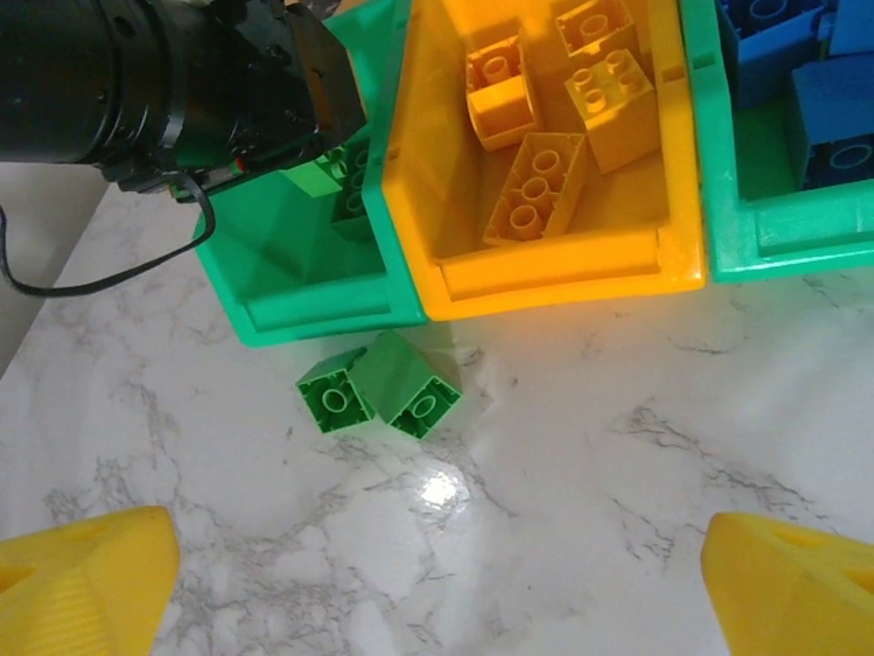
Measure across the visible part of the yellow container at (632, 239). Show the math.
Actual size ≈ 12.2 cm
Edges: (384, 163), (692, 138)
Size in pixels = √((692 − 384)² + (163 − 138)²) = 309 px
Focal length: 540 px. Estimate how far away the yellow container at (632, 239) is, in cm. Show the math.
Depth = focal length × actual size / size in pixels = 540 × 12.2 / 309 = 21.3 cm
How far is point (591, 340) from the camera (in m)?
0.245
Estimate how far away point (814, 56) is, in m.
0.220
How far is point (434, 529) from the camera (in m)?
0.244
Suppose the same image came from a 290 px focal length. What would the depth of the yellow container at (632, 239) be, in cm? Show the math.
Depth = focal length × actual size / size in pixels = 290 × 12.2 / 309 = 11.4 cm
